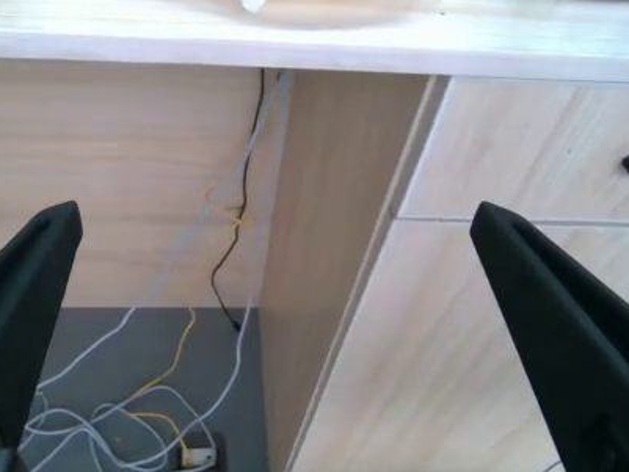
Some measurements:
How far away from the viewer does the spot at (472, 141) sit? 16.3 in.
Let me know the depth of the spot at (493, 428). 31.5 in.
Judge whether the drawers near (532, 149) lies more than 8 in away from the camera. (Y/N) Y.
